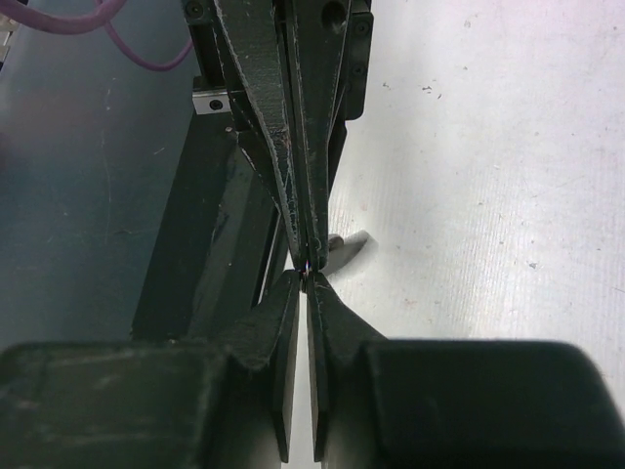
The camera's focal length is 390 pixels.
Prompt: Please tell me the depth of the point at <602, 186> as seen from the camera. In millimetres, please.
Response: 327

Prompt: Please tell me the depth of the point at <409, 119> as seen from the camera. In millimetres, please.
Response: 389

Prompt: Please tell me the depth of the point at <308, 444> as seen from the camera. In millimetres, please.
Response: 340

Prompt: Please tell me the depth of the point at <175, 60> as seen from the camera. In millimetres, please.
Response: 490

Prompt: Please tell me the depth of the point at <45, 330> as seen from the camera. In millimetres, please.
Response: 448

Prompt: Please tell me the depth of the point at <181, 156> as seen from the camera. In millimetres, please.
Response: 453

